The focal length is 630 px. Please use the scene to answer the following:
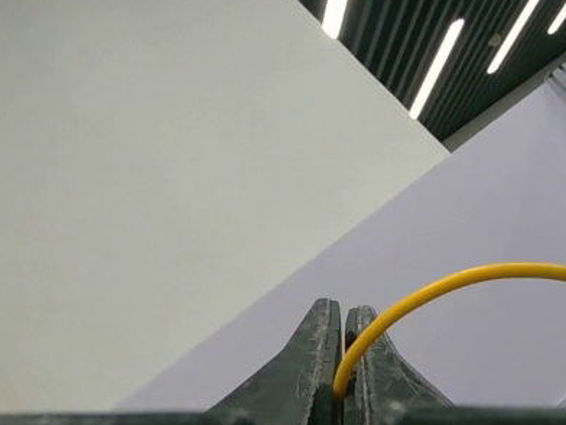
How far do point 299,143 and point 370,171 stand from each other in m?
0.122

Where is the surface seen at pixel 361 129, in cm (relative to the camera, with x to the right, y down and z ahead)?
(13.3, -13.7, 103.4)

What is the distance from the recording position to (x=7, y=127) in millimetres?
887

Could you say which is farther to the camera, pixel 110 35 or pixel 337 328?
pixel 110 35

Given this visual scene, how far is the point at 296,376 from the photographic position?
0.314 feet

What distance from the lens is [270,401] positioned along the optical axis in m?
0.085

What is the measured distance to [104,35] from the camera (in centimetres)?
97.3

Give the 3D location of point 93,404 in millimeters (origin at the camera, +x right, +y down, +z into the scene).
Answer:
(-231, 237, 785)

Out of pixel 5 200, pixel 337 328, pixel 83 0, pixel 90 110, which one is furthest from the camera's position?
pixel 83 0

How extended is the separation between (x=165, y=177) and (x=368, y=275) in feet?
1.059

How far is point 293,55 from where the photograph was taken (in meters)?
1.053

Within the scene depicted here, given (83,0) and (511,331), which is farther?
(83,0)

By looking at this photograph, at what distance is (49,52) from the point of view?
94.3 cm

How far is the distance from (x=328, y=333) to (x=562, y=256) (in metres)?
0.881

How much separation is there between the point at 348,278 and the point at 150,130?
0.359 m

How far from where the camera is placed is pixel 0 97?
90.2cm

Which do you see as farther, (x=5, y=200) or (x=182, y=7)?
(x=182, y=7)

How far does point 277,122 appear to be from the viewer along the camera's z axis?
999 millimetres

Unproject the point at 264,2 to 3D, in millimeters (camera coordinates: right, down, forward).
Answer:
(-27, -354, 1077)

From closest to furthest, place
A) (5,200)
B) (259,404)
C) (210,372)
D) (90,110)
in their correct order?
(259,404), (210,372), (5,200), (90,110)

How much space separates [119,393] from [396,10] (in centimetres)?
192.9

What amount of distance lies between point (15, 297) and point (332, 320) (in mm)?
764

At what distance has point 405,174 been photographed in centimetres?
101.9
